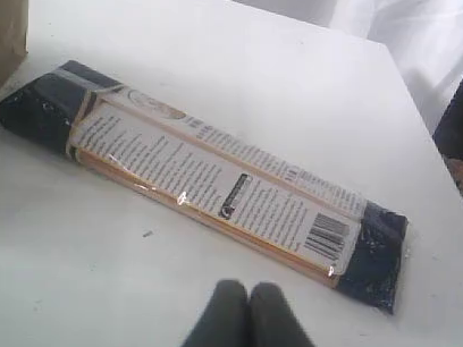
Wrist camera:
Would the gripper's fingertips be past the flat box located at x=216, y=182 after a 21 inches push forward? -> Yes.
Is moving the gripper left a move away from the flat box located at x=216, y=182? -> No.
